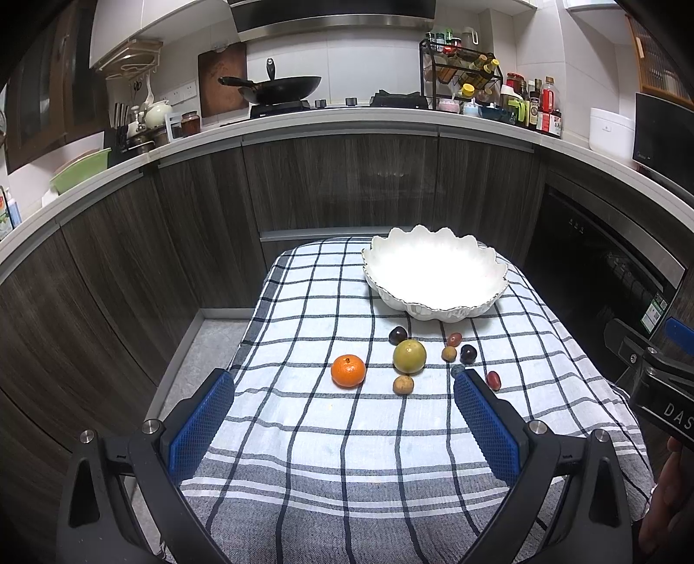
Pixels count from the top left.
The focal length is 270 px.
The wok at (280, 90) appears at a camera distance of 72.2 cm.
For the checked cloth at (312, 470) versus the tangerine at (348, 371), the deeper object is the tangerine.
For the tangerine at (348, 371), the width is 4.6 cm.
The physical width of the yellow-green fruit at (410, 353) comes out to 4.5 cm.
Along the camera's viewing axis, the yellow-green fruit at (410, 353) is 34.8 cm out.
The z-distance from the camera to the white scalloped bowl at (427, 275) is 54.7 cm.
